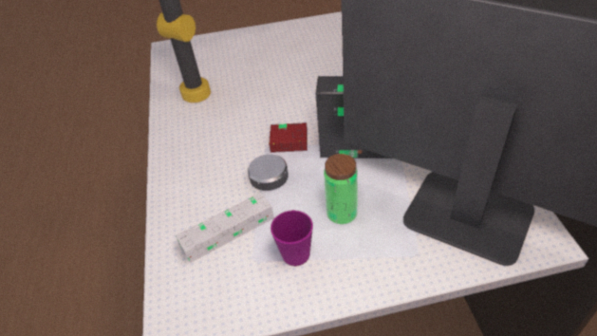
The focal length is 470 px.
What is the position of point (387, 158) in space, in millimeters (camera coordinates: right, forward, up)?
(198, 1036, 21)

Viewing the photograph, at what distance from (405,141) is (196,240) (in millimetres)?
425

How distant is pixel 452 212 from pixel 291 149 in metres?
0.385

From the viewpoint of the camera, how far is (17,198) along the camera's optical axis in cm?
222.0

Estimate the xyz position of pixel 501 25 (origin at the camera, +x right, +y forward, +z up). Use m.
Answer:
(0.275, 0.636, 0.193)

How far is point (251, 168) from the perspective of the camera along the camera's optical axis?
100.2 centimetres

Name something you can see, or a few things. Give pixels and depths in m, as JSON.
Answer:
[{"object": "jar", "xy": [341, 188], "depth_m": 0.839}, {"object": "box", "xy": [225, 227], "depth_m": 0.889}, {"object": "monitor", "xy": [529, 111], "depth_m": 0.692}]

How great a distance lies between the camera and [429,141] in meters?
0.834

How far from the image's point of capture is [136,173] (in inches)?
89.57

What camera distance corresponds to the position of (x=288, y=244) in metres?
0.792

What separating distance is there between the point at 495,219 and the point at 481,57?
34.4 cm

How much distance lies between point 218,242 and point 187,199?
15.6cm

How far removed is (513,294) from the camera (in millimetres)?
1279

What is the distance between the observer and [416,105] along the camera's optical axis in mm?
800

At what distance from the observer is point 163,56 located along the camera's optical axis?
1429 mm
